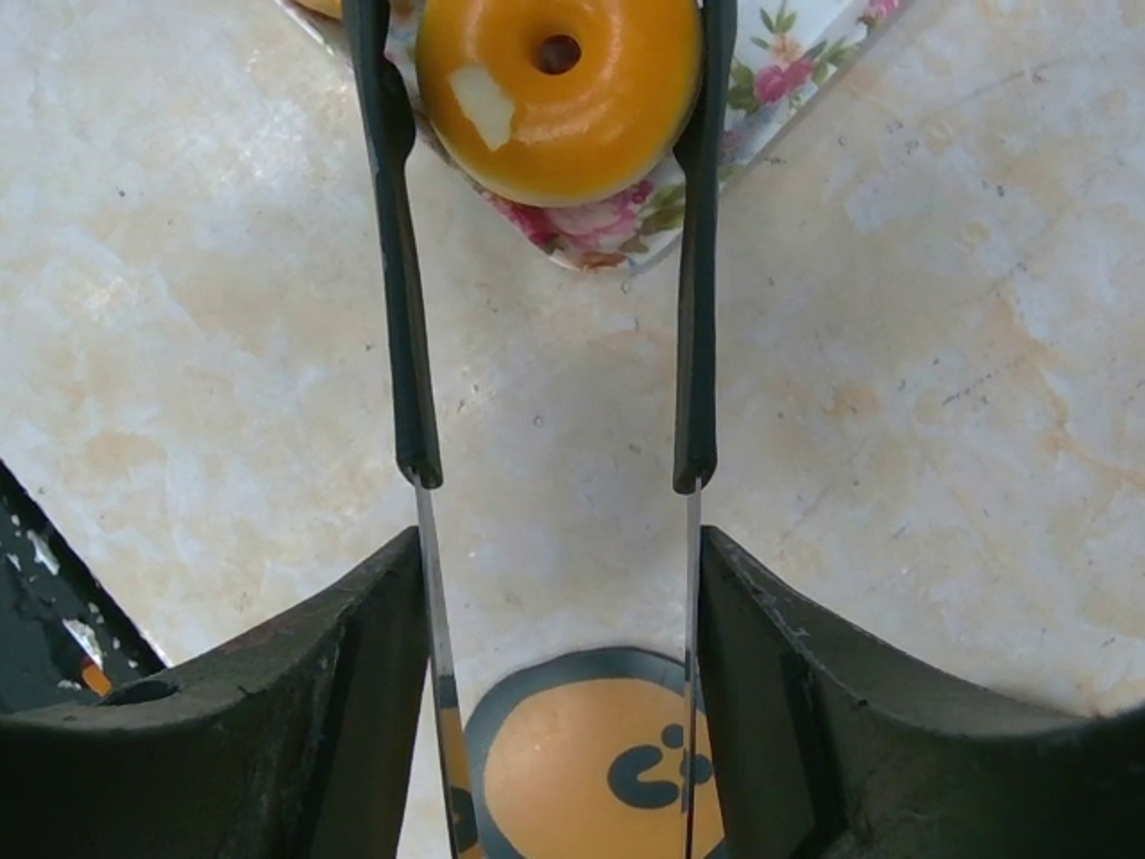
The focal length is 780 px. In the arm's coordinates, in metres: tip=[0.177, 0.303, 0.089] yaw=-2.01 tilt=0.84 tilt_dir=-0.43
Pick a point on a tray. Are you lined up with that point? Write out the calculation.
Tray: at (802, 36)
Where the gripper would land if lowered straight down: (569, 498)
Gap right in the picture ≈ 0.063 m
Gap up in the picture ≈ 0.129 m
Picture right, in the arm's axes = (cos(yaw), sin(yaw)) = (cos(-2.01), sin(-2.01)) = (-0.425, -0.905)
Picture up, in the arm's axes = (-sin(yaw), cos(yaw)) = (0.905, -0.425)
Move = gap right × picture right + gap up × picture up = 0.063 × (-0.425, -0.905) + 0.129 × (0.905, -0.425) = (0.090, -0.112) m
New position = tip + move = (0.177, 0.303) + (0.090, -0.112) = (0.267, 0.191) m
Distance to move = √(0.090² + (-0.112)²) = 0.144 m
Lined up (within 0.02 m)? 0.144 ≥ 0.02, so no
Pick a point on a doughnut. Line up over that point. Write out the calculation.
Doughnut: at (559, 79)
Where the gripper would land if lowered straight down: (569, 498)
Gap right in the picture ≈ -0.003 m
Gap up in the picture ≈ 0.103 m
Picture right, in the arm's axes = (cos(yaw), sin(yaw)) = (cos(-2.01), sin(-2.01)) = (-0.425, -0.905)
Picture up, in the arm's axes = (-sin(yaw), cos(yaw)) = (0.905, -0.425)
Move = gap right × picture right + gap up × picture up = -0.003 × (-0.425, -0.905) + 0.103 × (0.905, -0.425) = (0.094, -0.041) m
New position = tip + move = (0.177, 0.303) + (0.094, -0.041) = (0.271, 0.262) m
Distance to move = √(0.094² + (-0.041)²) = 0.103 m
Already lined up (within 0.02 m)? 0.103 ≥ 0.02, so no
